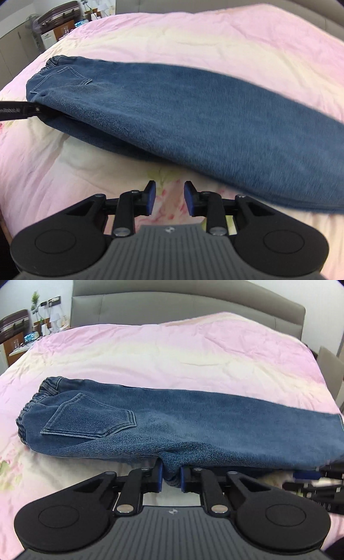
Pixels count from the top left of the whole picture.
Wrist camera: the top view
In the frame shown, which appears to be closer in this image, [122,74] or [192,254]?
[192,254]

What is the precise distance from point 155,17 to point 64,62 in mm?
554

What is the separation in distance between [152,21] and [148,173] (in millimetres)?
741

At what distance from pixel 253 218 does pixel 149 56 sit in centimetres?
42.7

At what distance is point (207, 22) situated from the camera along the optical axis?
57.2cm

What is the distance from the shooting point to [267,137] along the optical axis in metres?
0.201

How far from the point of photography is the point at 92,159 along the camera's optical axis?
0.211 m

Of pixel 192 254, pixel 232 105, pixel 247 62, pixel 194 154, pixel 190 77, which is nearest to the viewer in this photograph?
pixel 192 254

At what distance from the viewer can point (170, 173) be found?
19.6 cm

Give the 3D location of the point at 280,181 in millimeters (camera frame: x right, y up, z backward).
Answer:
(126, -46, -153)

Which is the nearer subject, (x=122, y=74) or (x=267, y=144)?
(x=267, y=144)

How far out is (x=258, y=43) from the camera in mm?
438

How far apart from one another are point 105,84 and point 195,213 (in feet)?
0.993

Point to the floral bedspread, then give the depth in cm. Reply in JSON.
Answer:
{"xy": [85, 169], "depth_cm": 20.4}

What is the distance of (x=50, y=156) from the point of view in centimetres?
20.9

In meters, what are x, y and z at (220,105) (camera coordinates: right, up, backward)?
(0.079, 0.057, -0.251)

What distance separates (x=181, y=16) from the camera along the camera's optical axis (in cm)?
64.0

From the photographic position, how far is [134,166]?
204mm
